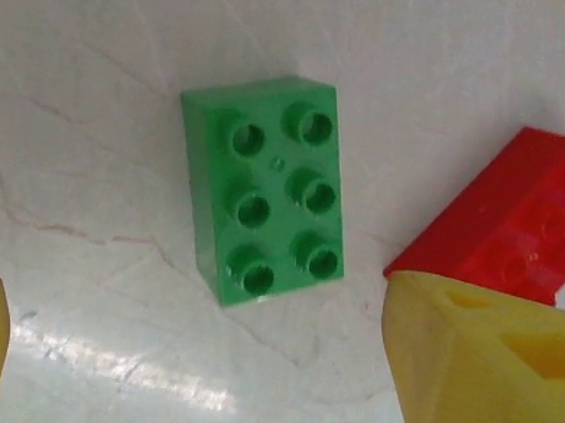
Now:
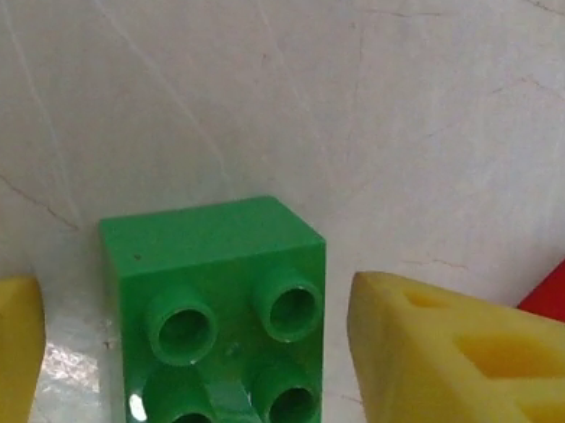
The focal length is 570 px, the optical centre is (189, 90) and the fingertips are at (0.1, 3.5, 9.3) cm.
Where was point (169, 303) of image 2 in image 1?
[237, 123]
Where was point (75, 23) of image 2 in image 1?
out of view
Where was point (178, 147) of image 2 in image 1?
[231, 41]
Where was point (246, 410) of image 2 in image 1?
[290, 205]
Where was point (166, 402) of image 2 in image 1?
[238, 192]
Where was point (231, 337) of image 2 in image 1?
[278, 151]
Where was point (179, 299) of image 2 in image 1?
[244, 120]
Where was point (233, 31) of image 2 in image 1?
out of view
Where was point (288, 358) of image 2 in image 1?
[315, 168]
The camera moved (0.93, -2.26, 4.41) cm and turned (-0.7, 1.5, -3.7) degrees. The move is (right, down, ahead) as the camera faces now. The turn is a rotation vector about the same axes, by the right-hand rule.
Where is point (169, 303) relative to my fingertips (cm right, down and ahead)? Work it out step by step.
Same point in image 1: (237, 123)
Lens distortion: small
Corrected for the turn = (237, 123) rotated by (0.7, -1.5, 3.7) degrees = (220, 119)
Disparity in y = 119 - 303 = -184 px
Pixels from centre = 119 - 90 = 29 px
Depth = (focal length * move down - pixels from centre * move ahead) / disparity = (570 * (-2.26) - 29 * 4.41) / (-184) = (-1288.2 - 127.89) / (-184) = -1416.09 / (-184) = 7.7 cm
Right of the camera = (x - centre x) * depth / focal length = (169 - 189) * 7.7 / 570 = -0.3 cm
Down from the camera = (y - centre y) * depth / focal length = (303 - 90) * 7.7 / 570 = 2.9 cm
Offset = (right, down, depth) - fingertips = (-0.3, 2.9, 7.7) - (0.1, 3.5, 9.3) = (-0.4, -0.6, -1.6) cm
If I closed now, would that point be between the fingertips? maybe
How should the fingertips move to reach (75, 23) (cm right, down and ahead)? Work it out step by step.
Same point in image 1: out of view, so can't triangulate
Estimated depth: about 8.6 cm
Right of the camera = (x - centre x) * depth / focal length = (75 - 189) * 8.6 / 570 = -1.7 cm
Down from the camera = (y - centre y) * depth / focal length = (23 - 90) * 8.6 / 570 = -1.0 cm
Offset = (right, down, depth) - fingertips = (-1.7, -1.0, 8.6) - (0.1, 3.5, 9.3) = (-1.8, -4.5, -0.7) cm
If I closed now, would that point be between the fingertips? no
